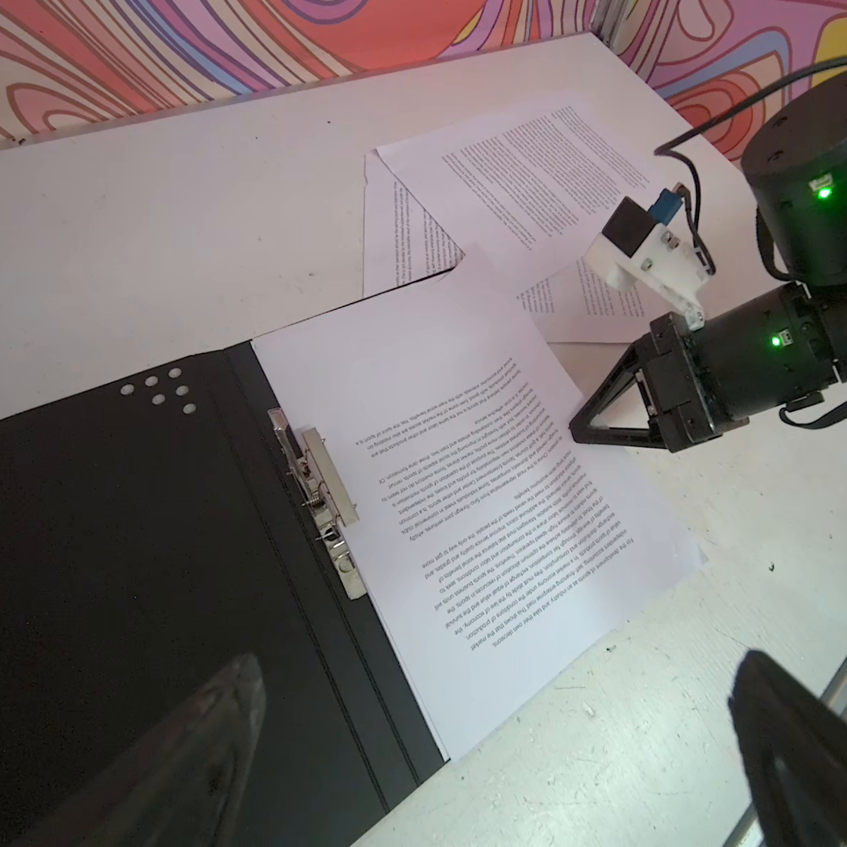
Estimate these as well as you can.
Knock the folder at 31,549 into the spine clip at 317,484: which way does the spine clip at 317,484 go on camera, right or left? right
Put a dot at the midpoint of the spine clip at 317,484 and the folder at 31,549: is the folder at 31,549 to the dot's right or left? left
